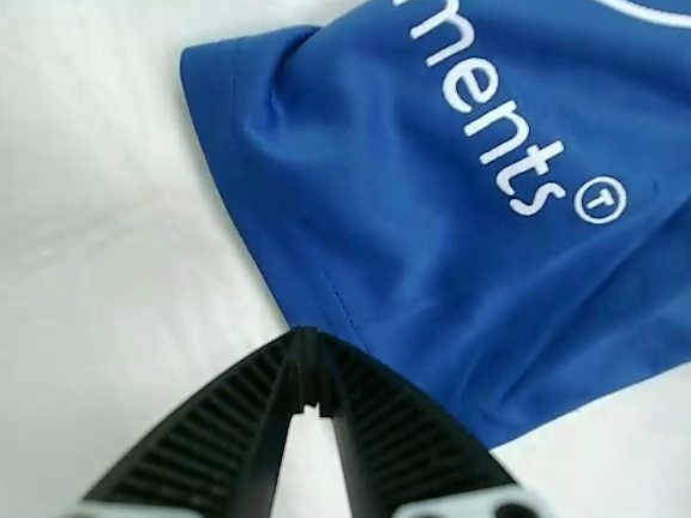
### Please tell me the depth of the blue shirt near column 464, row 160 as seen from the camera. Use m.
The depth is 0.149 meters.

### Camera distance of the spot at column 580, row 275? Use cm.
15.3 centimeters, roughly.

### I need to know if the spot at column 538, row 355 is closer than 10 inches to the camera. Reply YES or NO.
YES

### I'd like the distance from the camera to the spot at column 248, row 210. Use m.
The spot at column 248, row 210 sits about 0.166 meters away.

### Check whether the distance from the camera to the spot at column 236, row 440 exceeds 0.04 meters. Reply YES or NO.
YES

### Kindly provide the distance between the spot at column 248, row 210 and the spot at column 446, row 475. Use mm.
Straight line: 105 millimeters.

